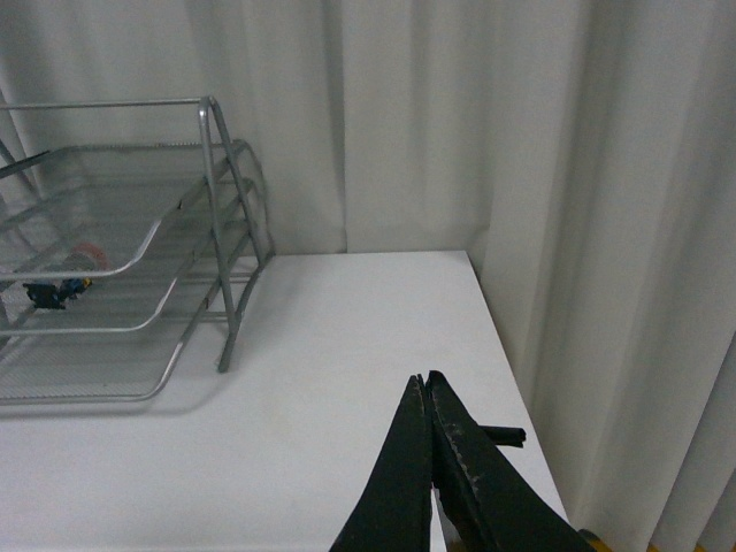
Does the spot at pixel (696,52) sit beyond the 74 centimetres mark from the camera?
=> No
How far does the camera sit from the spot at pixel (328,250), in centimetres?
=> 72.9 centimetres or so.
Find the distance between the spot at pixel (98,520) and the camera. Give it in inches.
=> I'd say 14.2 inches.
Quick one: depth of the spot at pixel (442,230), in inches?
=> 28.0 inches.
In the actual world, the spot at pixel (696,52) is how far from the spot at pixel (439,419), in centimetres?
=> Somewhere around 60.6 centimetres.
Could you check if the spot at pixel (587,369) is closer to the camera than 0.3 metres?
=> No
